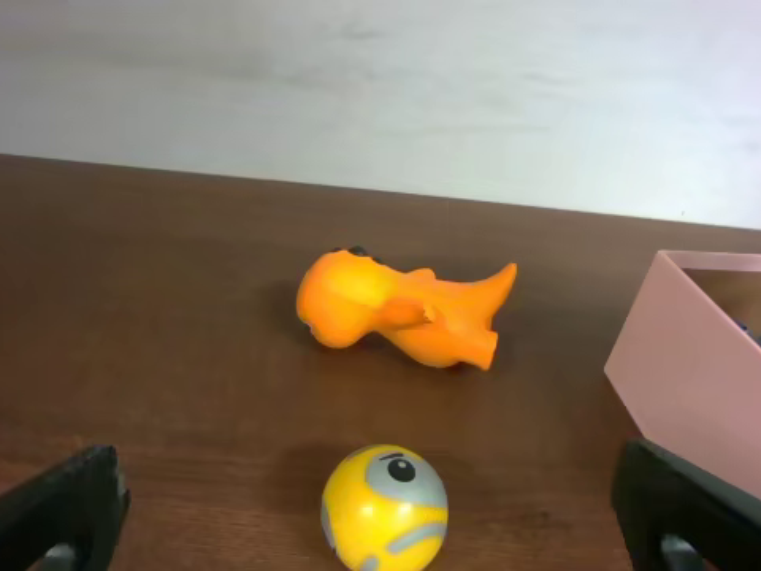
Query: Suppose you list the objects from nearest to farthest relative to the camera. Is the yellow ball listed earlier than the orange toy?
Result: yes
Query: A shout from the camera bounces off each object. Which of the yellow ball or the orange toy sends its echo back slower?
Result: the orange toy
